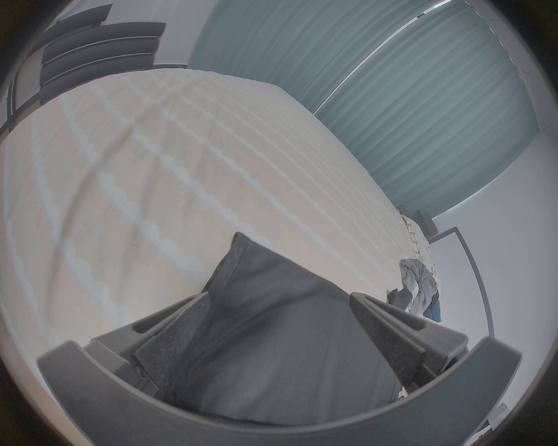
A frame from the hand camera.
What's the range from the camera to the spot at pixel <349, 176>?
57.9 cm
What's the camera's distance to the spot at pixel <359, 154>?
126.2 cm
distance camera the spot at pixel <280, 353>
13.2 cm
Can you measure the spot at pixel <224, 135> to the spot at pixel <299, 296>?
29.5 cm
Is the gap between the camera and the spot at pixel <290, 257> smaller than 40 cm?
yes
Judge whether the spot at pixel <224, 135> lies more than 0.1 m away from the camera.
yes
